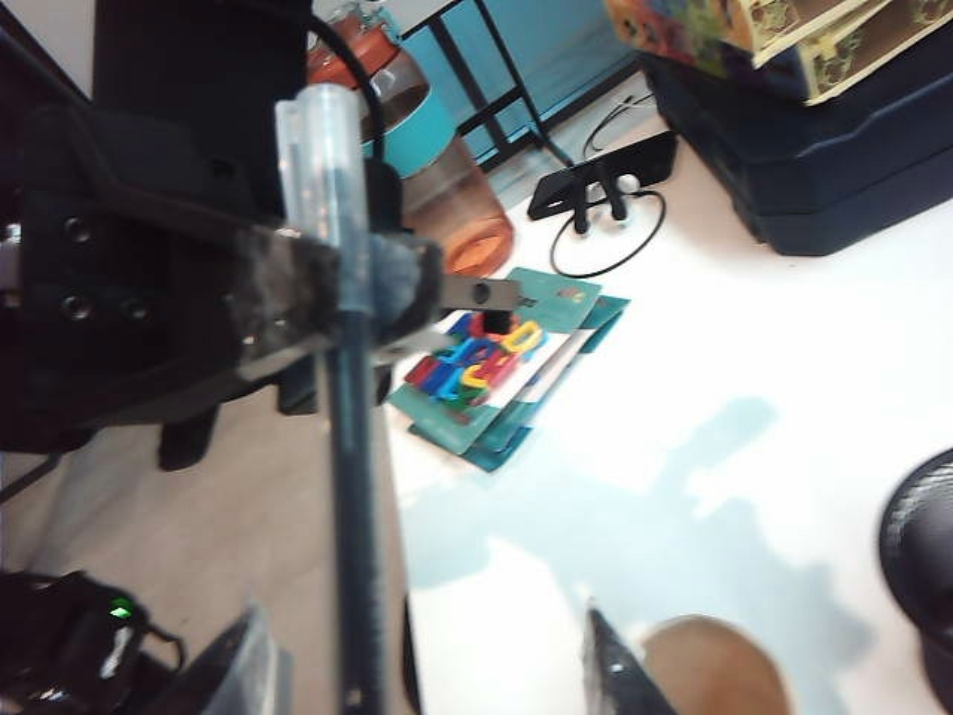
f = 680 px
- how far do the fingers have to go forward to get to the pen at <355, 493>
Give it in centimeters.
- 0.8 centimeters.
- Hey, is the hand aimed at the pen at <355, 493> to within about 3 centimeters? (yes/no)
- Yes.
